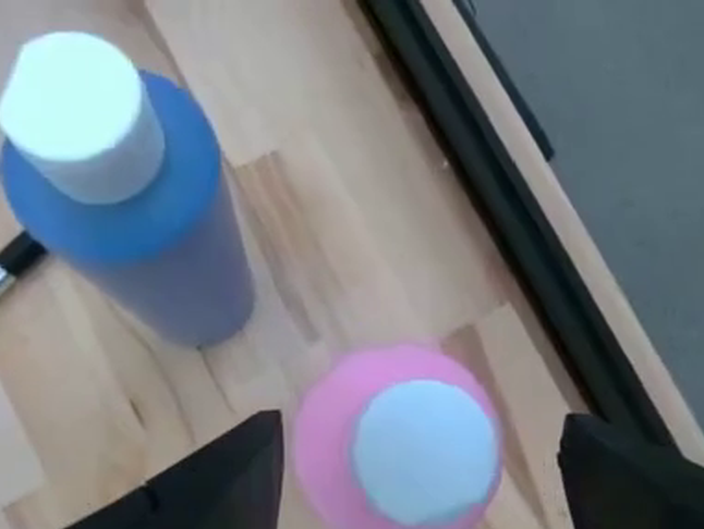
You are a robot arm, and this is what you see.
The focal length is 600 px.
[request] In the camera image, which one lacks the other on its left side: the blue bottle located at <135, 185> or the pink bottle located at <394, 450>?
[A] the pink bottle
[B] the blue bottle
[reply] B
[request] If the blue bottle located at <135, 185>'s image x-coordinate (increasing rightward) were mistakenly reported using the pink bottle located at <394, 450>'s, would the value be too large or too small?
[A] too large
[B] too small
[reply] A
